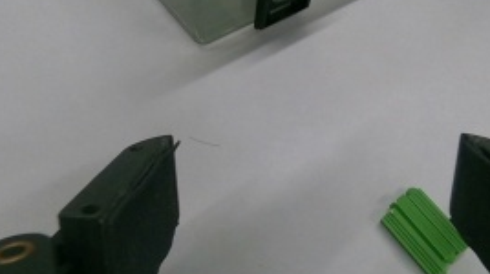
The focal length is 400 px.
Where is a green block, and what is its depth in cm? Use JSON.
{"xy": [425, 234], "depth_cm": 12.9}
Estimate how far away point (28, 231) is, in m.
0.120
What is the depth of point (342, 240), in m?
0.129
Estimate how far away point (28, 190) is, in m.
0.126
